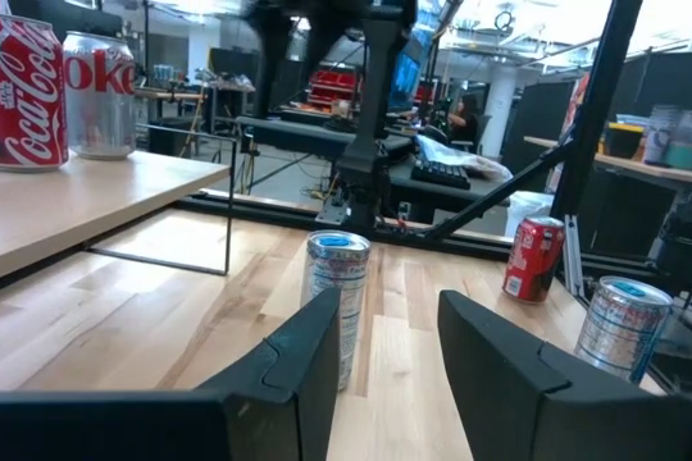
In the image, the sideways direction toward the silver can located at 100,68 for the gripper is left.
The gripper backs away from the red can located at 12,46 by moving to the right.
